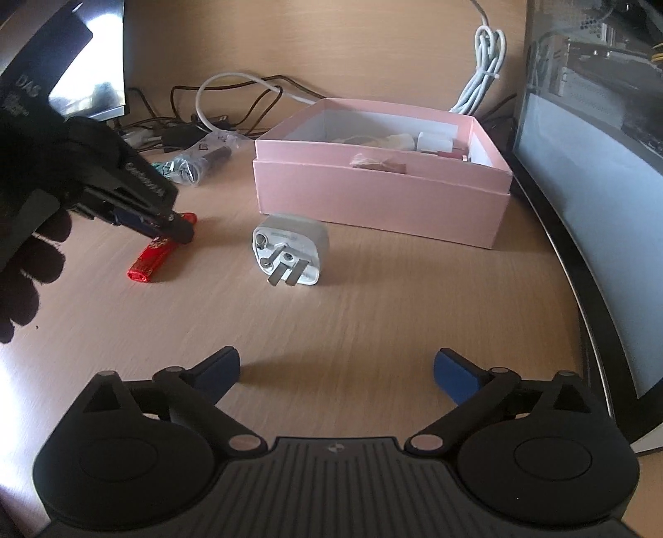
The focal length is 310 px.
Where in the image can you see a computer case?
(588, 173)

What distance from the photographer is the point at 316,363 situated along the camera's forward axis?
157 millimetres

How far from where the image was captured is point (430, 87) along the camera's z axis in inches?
14.23

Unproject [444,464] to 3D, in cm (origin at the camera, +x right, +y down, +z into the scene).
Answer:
(2.1, 3.6, 5.0)

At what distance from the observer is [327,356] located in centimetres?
16.0

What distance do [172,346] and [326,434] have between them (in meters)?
0.10

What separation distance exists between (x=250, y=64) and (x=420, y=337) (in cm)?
47.0

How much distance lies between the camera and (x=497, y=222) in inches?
8.23

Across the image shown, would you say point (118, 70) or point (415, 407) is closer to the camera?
point (415, 407)

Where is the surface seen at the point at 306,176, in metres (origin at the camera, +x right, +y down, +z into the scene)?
(-0.022, -0.079, 0.226)

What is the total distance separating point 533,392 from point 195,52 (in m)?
0.60

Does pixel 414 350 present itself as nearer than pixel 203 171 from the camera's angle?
Yes

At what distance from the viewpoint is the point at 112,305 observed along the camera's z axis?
18.3 centimetres

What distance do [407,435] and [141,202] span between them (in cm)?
17.9

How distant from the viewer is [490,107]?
337 mm

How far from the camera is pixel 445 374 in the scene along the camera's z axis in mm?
121

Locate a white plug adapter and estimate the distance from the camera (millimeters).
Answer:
(290, 252), 183 millimeters

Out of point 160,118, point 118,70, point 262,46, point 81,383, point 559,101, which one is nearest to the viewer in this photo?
point 81,383

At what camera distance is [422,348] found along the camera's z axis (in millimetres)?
163
